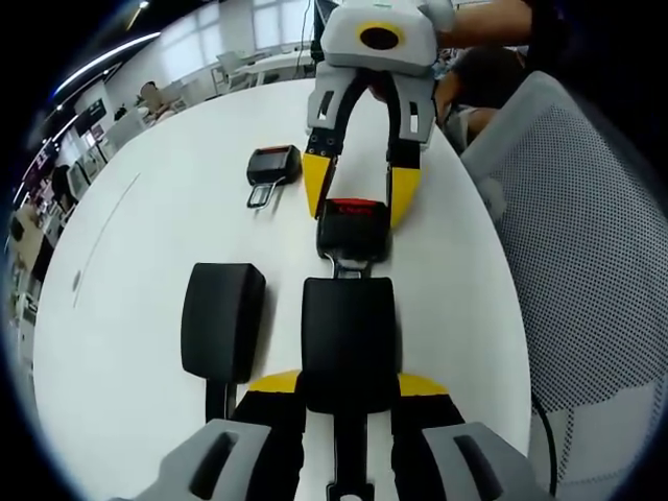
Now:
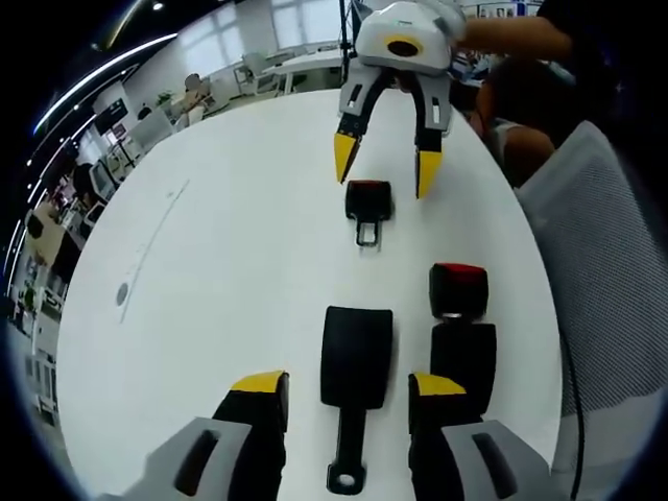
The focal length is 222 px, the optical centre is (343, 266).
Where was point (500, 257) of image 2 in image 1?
[426, 218]
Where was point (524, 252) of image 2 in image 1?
[462, 214]
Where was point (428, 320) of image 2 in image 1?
hidden
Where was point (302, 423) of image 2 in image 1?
[181, 395]
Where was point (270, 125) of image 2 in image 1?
[217, 117]
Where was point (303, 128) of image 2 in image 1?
[243, 117]
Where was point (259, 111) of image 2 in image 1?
[213, 106]
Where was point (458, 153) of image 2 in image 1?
hidden
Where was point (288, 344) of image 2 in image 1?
[176, 311]
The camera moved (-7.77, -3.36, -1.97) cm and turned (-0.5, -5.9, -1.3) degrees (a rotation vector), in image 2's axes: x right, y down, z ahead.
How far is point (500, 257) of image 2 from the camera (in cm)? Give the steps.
Match in image 1: (426, 218)
Lens distortion: too large to triangulate
Estimated depth ≈ 20.1 cm
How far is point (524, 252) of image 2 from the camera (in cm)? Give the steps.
Match in image 1: (462, 214)
Lens distortion: too large to triangulate
Estimated depth ≈ 20.0 cm
